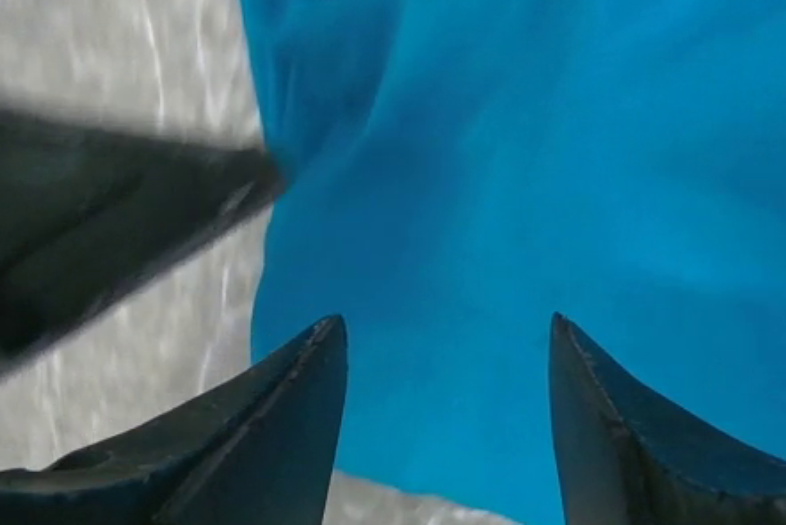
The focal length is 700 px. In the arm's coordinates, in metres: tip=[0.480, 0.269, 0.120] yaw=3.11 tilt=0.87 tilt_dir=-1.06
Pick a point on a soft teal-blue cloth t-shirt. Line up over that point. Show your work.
Soft teal-blue cloth t-shirt: at (642, 118)
Spot straight below the gripper: (597, 268)
Gap right in the picture ≈ 0.013 m
Gap up in the picture ≈ 0.046 m
Picture right, in the arm's axes = (cos(yaw), sin(yaw)) = (cos(3.11), sin(3.11)) = (-1.000, 0.032)
Picture up, in the arm's axes = (-sin(yaw), cos(yaw)) = (-0.032, -1.000)
Move = gap right · picture right + gap up · picture up = 0.013 · (-1.000, 0.032) + 0.046 · (-0.032, -1.000) = (-0.014, -0.046) m
Goal = tip + move = (0.480, 0.269) + (-0.014, -0.046) = (0.466, 0.223) m
Length of the move = √((-0.014)² + (-0.046)²) = 0.048 m
Lined up before the move (within 0.02 m)? 0.048 ≥ 0.02, so no
